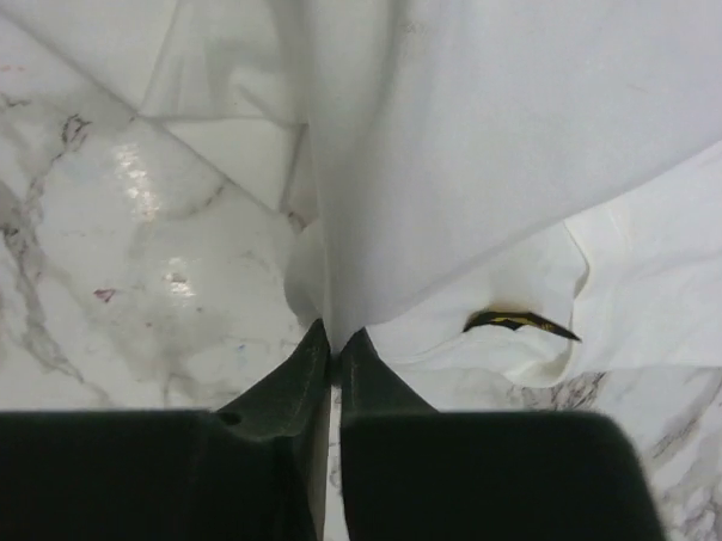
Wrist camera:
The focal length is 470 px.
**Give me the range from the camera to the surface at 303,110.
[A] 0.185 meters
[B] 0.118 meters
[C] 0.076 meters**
[A]

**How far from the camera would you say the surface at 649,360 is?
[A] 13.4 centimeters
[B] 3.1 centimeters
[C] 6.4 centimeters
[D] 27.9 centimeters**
[D]

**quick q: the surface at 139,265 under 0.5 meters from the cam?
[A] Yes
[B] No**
[A]

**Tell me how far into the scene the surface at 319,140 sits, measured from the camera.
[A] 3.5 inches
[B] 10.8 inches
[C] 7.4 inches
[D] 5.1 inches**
[C]

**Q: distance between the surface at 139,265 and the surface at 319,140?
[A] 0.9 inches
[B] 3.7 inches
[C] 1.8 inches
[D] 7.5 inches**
[B]

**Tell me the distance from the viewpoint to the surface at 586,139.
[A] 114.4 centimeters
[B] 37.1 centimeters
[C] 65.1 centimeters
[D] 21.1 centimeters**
[D]

